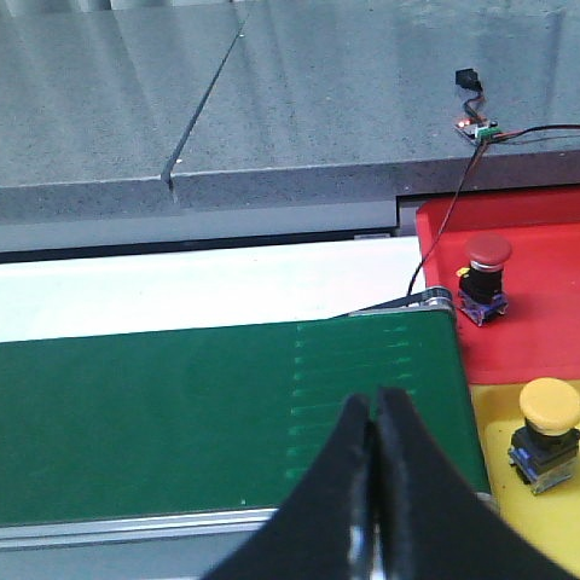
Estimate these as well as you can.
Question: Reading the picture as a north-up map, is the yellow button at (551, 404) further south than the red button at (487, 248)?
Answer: Yes

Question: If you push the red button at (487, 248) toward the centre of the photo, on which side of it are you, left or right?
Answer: Right

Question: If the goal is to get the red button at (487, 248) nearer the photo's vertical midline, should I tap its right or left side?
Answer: Right

